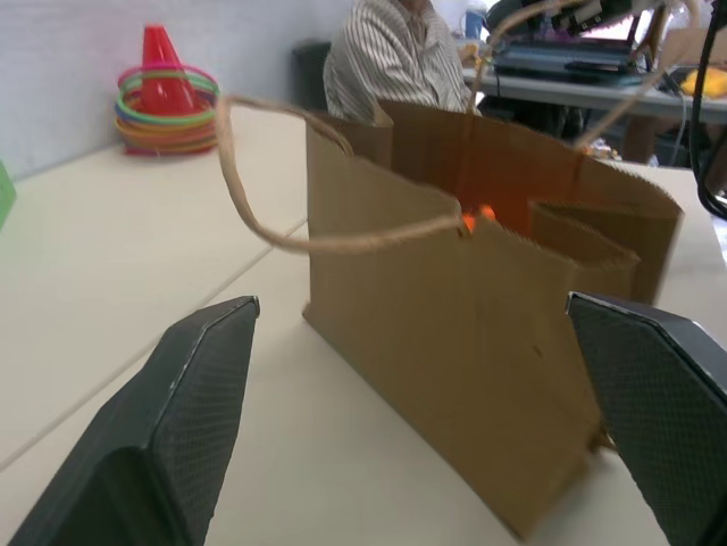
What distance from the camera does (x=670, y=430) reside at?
0.223ft

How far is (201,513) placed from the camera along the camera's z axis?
6.7 cm

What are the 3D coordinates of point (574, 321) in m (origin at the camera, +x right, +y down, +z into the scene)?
(0.049, 0.010, 0.100)

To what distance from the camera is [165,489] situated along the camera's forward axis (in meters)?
0.058

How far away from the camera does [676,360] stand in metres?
0.066

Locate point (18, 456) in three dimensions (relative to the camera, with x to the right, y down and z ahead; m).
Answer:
(-0.205, 0.111, 0.271)

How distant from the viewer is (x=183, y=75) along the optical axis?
27.85 inches

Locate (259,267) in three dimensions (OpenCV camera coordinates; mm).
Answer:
(-95, -7, 435)

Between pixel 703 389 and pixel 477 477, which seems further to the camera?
pixel 477 477

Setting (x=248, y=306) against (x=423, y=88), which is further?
(x=423, y=88)

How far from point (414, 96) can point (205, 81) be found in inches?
19.56

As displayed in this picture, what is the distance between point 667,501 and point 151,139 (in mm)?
749

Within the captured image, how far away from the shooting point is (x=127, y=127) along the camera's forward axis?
0.676m

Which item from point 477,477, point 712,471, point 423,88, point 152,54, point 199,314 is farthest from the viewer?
point 423,88

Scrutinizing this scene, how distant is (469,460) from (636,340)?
190 mm

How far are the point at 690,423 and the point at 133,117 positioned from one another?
74.4cm

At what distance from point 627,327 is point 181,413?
7.5 centimetres

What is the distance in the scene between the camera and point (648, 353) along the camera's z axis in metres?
0.073

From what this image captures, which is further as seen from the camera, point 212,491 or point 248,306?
point 248,306

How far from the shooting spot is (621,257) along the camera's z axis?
161mm

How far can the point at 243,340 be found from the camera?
91 mm

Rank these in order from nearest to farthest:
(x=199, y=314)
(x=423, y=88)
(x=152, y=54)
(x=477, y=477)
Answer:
(x=199, y=314)
(x=477, y=477)
(x=152, y=54)
(x=423, y=88)
